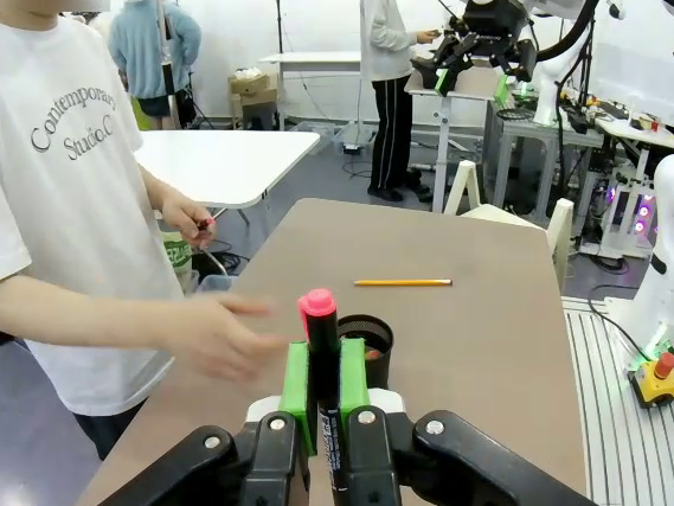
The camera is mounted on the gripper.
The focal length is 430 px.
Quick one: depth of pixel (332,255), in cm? ~85.1 centimeters
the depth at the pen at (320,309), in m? ~0.134 meters
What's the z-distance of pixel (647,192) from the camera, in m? ~2.117 meters
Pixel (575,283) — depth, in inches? ~84.7 inches
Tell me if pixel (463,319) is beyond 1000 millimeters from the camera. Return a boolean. false
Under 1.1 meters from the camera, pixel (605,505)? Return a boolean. true
